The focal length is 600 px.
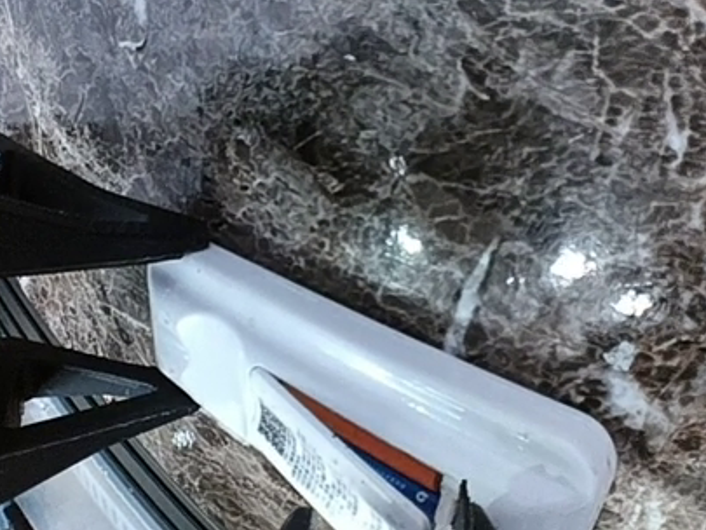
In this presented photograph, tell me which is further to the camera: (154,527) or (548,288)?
(154,527)

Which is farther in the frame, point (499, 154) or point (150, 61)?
point (150, 61)

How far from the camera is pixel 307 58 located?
0.122m

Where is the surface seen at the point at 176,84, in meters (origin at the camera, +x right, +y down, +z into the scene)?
(-0.049, -0.049, 0.155)

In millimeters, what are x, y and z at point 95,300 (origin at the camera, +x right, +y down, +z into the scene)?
(-110, 16, 239)

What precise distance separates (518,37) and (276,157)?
0.066 metres

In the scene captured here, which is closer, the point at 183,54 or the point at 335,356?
the point at 335,356

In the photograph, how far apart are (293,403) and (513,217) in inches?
2.31

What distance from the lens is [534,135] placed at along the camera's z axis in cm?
9.5

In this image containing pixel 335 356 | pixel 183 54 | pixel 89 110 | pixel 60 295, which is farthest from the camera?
pixel 60 295

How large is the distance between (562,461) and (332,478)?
1.82 inches

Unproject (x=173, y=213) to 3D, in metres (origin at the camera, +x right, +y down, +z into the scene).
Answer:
(-0.048, -0.013, 0.155)

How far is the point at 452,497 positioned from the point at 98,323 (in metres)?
0.193

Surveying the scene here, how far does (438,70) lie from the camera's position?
0.337 ft

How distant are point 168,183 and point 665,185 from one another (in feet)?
0.451

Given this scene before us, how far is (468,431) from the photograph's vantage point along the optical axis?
4.03 inches

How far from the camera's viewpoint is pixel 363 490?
109 mm

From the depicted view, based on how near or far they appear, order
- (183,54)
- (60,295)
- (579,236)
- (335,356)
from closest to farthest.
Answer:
(579,236), (335,356), (183,54), (60,295)

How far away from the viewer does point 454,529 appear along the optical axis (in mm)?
101

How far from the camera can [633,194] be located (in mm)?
87

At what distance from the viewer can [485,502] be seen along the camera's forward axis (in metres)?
0.099

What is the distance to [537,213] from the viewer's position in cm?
9.9
